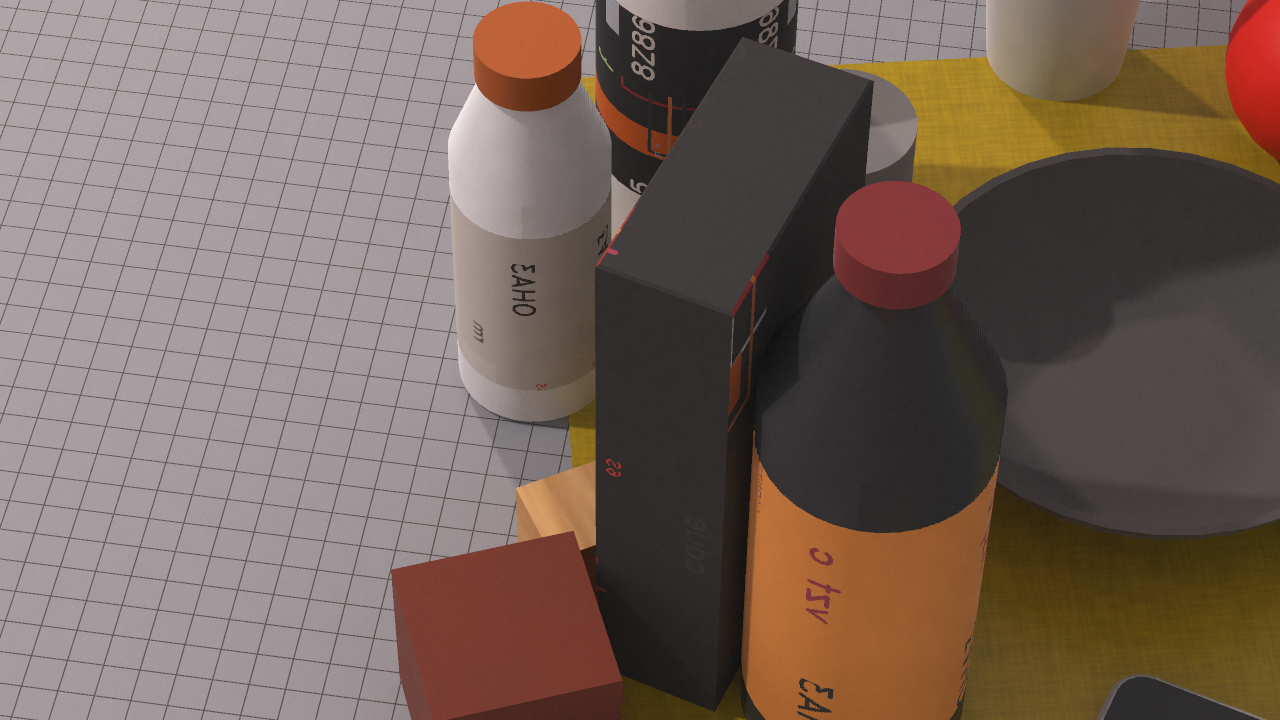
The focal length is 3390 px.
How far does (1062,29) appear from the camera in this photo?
1084 millimetres

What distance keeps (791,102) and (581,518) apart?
15.8cm

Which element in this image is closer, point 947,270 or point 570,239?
point 947,270

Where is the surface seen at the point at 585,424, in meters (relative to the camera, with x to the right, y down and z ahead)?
(-0.016, 0.020, 1.026)

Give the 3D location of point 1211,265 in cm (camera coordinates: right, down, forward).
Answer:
(17.8, -2.9, 105.2)

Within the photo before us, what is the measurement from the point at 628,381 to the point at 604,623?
111 millimetres

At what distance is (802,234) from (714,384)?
47 mm

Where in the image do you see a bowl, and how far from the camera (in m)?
[1133, 337], 1.044 m

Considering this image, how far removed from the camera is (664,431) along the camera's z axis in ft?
2.86

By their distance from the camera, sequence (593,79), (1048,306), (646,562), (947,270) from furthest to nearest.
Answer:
(593,79), (1048,306), (646,562), (947,270)

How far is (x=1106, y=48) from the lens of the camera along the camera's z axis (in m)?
1.10

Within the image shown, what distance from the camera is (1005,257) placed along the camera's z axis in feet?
3.43

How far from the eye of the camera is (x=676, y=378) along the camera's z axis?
0.85 metres

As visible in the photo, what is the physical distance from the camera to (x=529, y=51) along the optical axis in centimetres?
93.1

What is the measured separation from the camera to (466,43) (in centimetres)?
113.1

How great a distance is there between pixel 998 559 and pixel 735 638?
92 millimetres

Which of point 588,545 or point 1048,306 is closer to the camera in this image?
point 588,545

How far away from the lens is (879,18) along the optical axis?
1.14 metres
